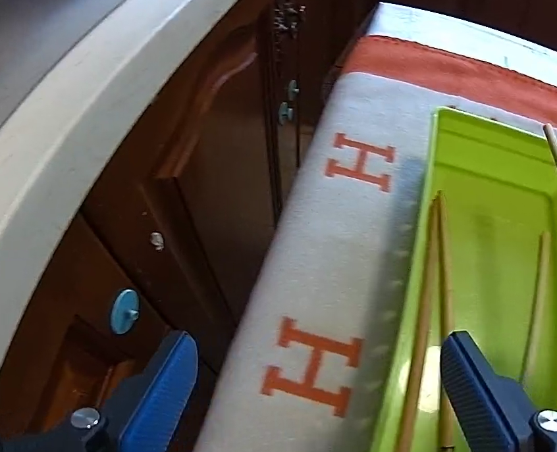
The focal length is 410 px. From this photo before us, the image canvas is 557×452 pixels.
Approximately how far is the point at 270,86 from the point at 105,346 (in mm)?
409

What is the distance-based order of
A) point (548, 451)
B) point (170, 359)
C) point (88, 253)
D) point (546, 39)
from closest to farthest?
point (548, 451) < point (170, 359) < point (88, 253) < point (546, 39)

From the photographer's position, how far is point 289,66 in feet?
1.96

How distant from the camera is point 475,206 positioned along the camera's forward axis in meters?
0.26

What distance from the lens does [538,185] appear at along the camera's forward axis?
0.25 meters

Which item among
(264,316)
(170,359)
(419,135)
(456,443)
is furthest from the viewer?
(419,135)

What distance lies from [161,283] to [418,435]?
258 millimetres

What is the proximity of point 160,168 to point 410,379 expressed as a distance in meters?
0.25

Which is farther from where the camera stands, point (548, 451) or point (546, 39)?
point (546, 39)

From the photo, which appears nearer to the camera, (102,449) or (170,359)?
(102,449)

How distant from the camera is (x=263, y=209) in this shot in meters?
0.64

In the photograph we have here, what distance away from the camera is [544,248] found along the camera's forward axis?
230mm

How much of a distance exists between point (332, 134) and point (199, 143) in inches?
5.69

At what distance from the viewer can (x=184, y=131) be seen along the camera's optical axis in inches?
14.08

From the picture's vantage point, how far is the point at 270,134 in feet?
1.98

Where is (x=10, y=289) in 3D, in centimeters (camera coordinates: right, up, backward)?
(-12.2, -2.7, -15.3)

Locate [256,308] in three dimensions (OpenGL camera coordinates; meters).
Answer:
(-0.013, -0.047, -0.227)

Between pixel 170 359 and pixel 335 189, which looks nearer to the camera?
pixel 170 359

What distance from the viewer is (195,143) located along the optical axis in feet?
1.23

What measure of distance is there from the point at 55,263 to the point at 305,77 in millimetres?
604

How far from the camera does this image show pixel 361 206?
0.26 meters

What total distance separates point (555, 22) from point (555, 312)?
0.84 m

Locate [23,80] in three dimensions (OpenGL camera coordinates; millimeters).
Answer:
(-150, 84, -190)
